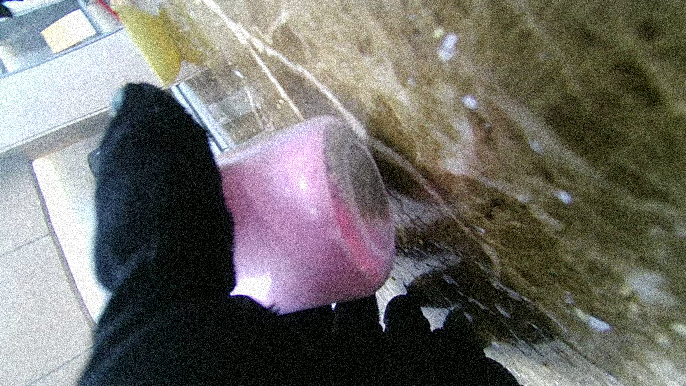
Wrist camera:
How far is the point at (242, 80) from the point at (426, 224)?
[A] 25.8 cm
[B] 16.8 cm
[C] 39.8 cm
[B] 16.8 cm
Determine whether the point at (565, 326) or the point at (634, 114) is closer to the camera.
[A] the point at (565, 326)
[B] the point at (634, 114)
[B] the point at (634, 114)
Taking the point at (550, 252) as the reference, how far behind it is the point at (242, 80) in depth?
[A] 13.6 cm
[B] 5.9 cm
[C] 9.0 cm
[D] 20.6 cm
[A] 13.6 cm
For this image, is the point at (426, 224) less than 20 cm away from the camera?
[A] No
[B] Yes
[B] Yes
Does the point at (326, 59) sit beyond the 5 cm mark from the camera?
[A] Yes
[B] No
[A] Yes
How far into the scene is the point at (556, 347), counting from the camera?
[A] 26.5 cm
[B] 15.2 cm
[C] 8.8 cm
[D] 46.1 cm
[C] 8.8 cm
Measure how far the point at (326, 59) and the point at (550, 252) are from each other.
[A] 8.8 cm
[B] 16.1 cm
[A] 8.8 cm
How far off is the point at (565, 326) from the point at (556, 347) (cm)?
1.4 cm
